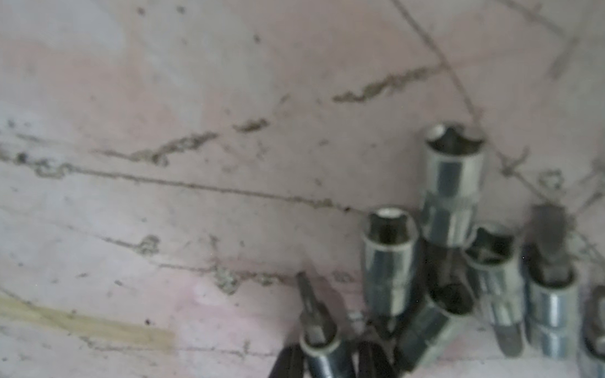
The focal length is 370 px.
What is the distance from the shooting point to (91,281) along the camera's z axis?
90 millimetres

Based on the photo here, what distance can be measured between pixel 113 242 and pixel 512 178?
0.08m

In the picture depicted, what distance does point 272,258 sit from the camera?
82 millimetres

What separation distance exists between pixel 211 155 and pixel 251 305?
0.124 ft

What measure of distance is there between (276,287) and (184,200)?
1.09 inches

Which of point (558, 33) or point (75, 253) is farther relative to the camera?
point (75, 253)

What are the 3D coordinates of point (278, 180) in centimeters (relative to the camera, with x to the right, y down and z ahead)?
(-0.4, -0.2, 7.1)

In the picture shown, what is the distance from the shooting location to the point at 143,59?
61mm

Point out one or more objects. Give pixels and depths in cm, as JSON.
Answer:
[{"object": "desktop", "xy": [209, 65], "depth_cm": 6.1}]

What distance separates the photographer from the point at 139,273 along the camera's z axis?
8.8 centimetres

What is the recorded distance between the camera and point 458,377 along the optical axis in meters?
0.10

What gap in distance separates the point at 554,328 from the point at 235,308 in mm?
69

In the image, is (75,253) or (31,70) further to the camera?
(75,253)

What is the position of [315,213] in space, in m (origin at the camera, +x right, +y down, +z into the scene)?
(0.003, 0.004, 0.075)

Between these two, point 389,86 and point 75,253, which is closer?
point 389,86

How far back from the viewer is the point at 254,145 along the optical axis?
0.222 feet

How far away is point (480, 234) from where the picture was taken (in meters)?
0.07

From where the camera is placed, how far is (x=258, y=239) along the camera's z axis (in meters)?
0.08
